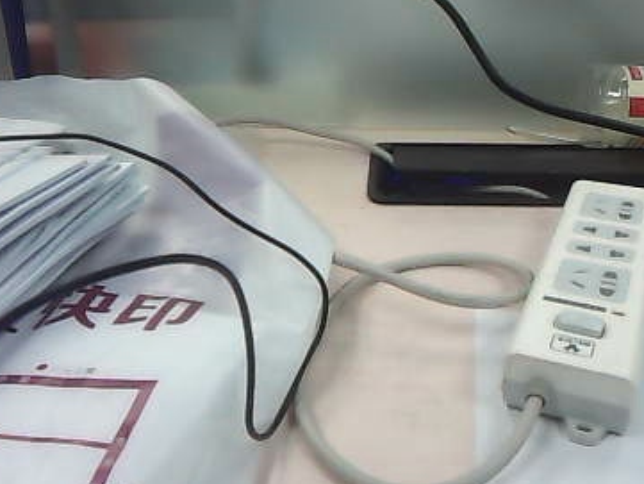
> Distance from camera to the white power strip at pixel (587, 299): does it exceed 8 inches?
Yes
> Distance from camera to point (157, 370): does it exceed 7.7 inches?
Yes
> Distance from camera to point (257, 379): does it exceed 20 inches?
No
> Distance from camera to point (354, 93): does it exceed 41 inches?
No
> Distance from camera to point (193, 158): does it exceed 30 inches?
No
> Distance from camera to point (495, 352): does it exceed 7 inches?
Yes
